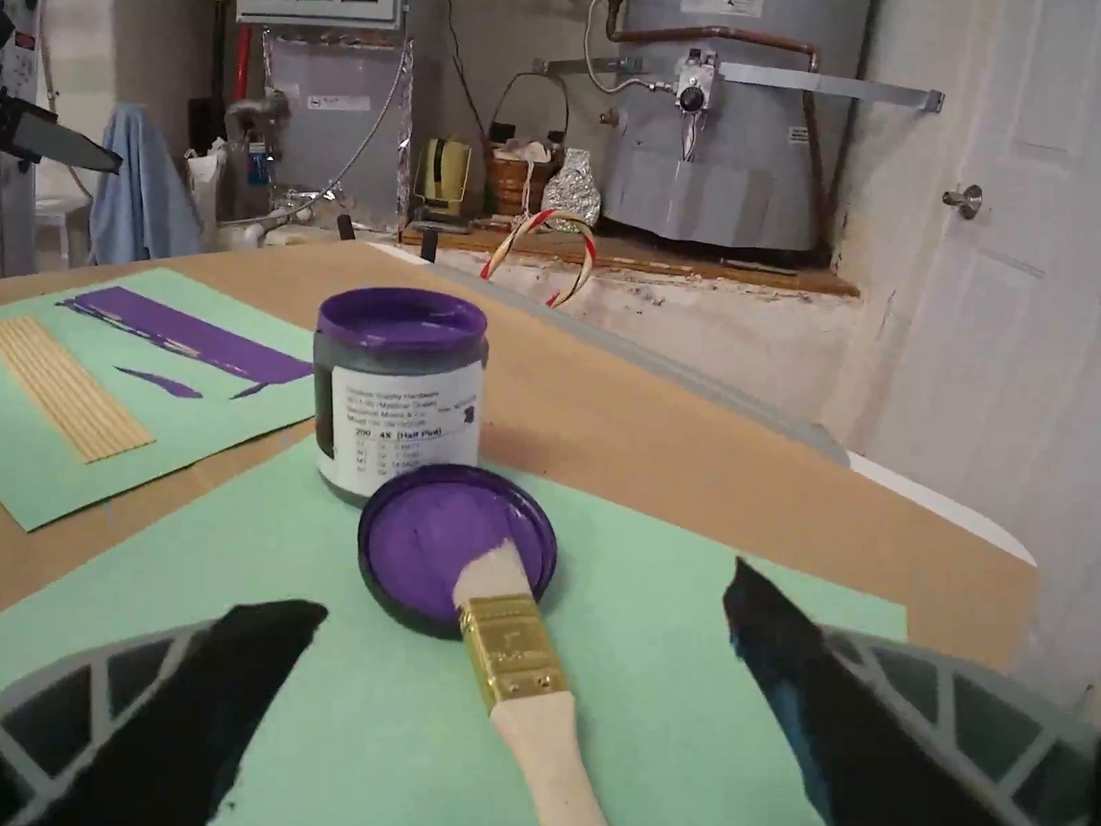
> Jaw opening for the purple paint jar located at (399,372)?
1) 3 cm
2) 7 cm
2
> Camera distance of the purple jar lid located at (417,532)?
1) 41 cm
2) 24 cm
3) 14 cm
2
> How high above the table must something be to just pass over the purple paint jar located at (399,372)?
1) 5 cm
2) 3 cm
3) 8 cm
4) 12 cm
3
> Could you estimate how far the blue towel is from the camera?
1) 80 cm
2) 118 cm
2
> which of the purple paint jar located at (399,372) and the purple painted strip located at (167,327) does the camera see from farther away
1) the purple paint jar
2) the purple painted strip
2
